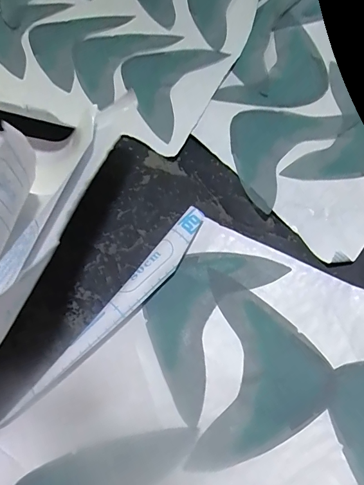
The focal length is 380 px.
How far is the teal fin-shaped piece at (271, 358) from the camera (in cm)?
34.2
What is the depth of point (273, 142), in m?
0.46
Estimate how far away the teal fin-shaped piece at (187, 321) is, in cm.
36.7
